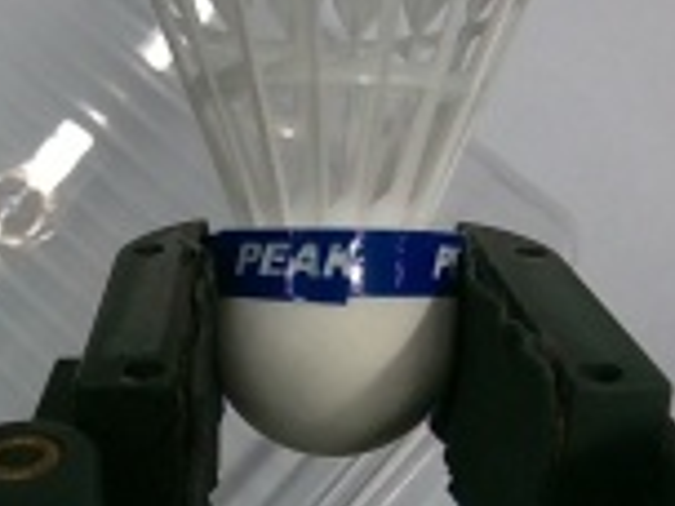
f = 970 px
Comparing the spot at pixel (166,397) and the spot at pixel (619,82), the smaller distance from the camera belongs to the spot at pixel (166,397).
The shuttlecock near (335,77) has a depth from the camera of 9cm.
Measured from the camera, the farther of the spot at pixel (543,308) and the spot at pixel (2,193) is the spot at pixel (2,193).
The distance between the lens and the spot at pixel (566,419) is 8cm.
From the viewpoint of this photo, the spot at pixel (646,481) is 8cm away.
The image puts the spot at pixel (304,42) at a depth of 9cm.
